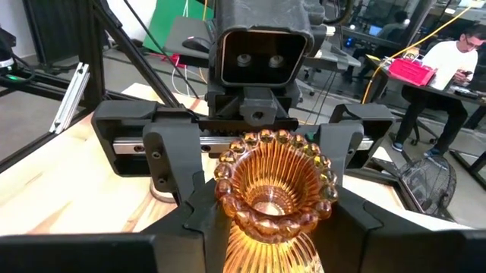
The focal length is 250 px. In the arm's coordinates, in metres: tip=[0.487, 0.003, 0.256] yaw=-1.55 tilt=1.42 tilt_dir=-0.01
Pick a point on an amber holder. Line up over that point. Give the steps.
Amber holder: at (276, 177)
Spot straight below the gripper: below the picture
Offset right in the picture: about -0.004 m
Offset up in the picture: about -0.018 m, ignoring height (the point only appears above the landing spot because of the viewpoint)
Picture right, in the arm's axes = (cos(yaw), sin(yaw)) = (cos(-1.55), sin(-1.55)) = (0.021, -1.000)
Picture up, in the arm's axes = (-sin(yaw), cos(yaw)) = (1.000, 0.021)
Move = offset right * picture right + offset up * picture up = -0.004 * (0.021, -1.000) + (-0.018) * (1.000, 0.021) = (-0.018, 0.004) m
New position = tip + move = (0.487, 0.003) + (-0.018, 0.004) = (0.469, 0.007) m
Length of the move = sqrt((-0.018)^2 + 0.004^2) = 0.018 m
Lined up already (within 0.02 m)? 0.018 < 0.02, so yes
